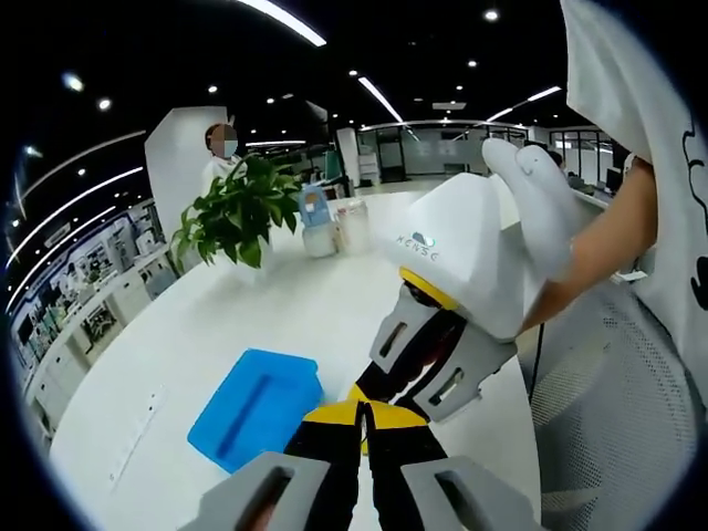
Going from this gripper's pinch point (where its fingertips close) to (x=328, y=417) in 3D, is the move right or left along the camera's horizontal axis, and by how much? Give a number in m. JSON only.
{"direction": "left", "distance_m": 0.019}

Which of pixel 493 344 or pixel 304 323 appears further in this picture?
pixel 304 323

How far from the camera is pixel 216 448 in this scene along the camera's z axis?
0.630ft

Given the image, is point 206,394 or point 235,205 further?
point 235,205

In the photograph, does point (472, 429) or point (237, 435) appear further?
point (237, 435)

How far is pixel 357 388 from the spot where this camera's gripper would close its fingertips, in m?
0.043

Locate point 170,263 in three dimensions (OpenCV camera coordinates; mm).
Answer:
(-3097, -308, 2764)

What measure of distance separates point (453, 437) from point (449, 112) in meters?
6.225

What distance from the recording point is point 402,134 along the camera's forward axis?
489.1cm

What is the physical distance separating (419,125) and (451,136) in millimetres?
842

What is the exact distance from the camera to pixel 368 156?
5.291m

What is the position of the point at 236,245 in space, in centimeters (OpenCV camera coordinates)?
(-31.0, -9.2, 49.7)

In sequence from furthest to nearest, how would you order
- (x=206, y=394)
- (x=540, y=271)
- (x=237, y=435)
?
(x=206, y=394)
(x=237, y=435)
(x=540, y=271)

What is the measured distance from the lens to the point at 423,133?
4.782 meters

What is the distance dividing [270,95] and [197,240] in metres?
4.052

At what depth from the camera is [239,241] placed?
497mm

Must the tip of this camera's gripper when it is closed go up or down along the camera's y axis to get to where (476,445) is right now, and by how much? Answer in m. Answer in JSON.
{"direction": "down", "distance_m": 0.115}

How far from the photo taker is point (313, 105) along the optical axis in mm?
1451

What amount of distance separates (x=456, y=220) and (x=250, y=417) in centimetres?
32.7

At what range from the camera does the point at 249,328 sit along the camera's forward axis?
0.433m

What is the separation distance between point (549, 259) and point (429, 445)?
2.91 inches

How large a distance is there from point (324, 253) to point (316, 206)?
14.0 cm

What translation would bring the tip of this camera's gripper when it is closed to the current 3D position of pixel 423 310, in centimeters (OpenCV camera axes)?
(3.3, -4.2, 2.5)

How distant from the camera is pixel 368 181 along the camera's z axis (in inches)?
220.27

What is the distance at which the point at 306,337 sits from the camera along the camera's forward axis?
15.23 inches

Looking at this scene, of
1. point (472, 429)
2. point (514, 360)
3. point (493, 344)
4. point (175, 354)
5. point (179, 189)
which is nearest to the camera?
point (493, 344)

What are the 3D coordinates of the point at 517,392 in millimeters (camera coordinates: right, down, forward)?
(191, 136, 221)
